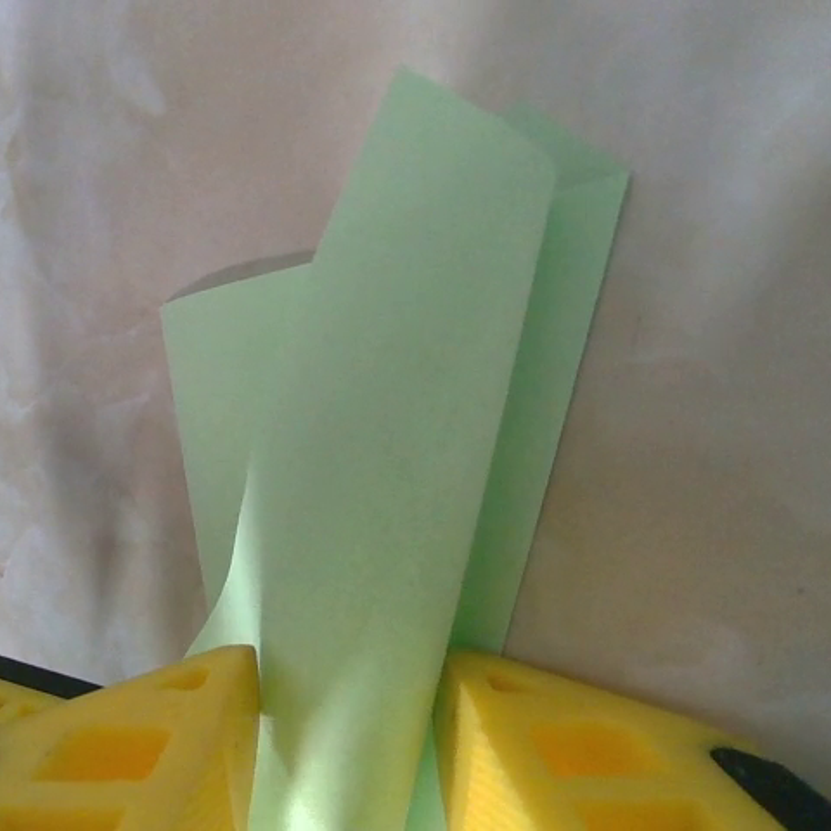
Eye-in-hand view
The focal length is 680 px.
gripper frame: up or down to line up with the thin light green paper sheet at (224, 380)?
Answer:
Up
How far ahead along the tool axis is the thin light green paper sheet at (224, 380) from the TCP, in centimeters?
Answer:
3.7 cm
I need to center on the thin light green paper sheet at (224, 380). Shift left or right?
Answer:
Left
